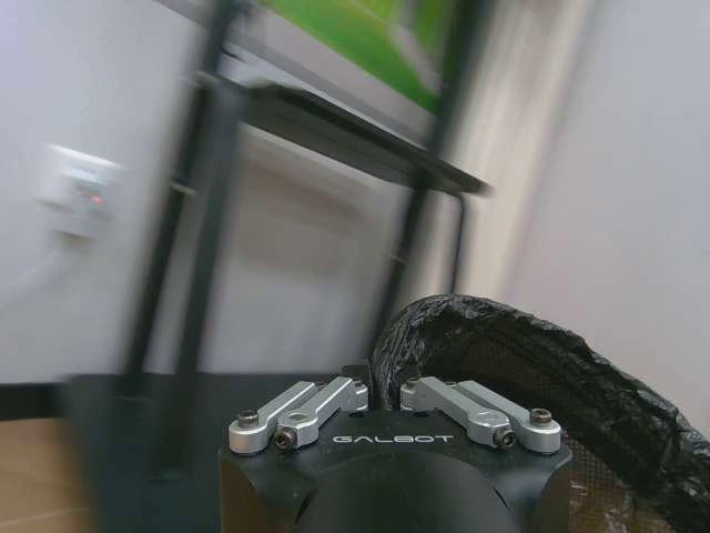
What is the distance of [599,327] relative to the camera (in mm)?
1131

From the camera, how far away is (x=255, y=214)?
0.88 m

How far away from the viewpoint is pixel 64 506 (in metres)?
0.56

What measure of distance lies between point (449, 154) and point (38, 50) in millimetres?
788

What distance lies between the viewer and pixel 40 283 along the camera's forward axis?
670mm

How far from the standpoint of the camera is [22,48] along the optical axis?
58.4 centimetres

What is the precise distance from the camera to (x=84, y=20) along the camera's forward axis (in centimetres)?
61.8

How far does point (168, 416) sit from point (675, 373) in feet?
3.55

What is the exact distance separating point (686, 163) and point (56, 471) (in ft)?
4.57

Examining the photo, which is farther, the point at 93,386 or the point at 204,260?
the point at 93,386

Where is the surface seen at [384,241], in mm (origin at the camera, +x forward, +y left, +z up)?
(1128, -73, 86)

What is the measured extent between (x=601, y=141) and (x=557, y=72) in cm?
22.3

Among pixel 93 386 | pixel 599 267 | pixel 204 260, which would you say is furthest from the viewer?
pixel 599 267

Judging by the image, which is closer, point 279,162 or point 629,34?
point 279,162

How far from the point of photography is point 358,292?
112.6 cm

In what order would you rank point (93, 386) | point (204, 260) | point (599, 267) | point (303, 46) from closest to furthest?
point (204, 260)
point (93, 386)
point (303, 46)
point (599, 267)

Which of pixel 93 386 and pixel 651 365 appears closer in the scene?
pixel 93 386

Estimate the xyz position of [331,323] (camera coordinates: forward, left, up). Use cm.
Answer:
(109.2, 6.2, -12.1)

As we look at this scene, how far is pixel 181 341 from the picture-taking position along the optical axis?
521 millimetres

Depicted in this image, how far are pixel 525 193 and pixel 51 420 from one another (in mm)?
1200

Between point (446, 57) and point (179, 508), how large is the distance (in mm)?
1060

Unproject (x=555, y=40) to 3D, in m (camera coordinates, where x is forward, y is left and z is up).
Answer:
(1.134, -0.521, 0.614)

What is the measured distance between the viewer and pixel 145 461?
554 mm
